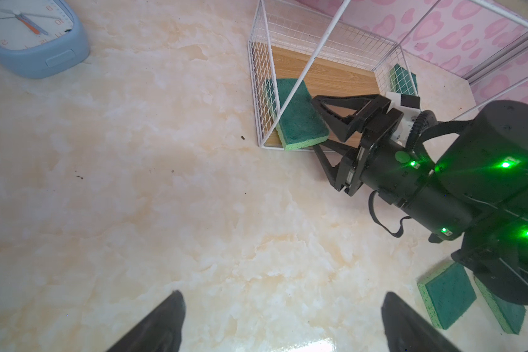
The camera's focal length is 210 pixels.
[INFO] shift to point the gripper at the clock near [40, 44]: left: 25.8 cm, up: 11.3 cm
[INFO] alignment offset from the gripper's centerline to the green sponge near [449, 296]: right: 29.3 cm, down: 24.4 cm
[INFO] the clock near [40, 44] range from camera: 22.0 cm
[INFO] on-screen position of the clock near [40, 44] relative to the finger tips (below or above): above
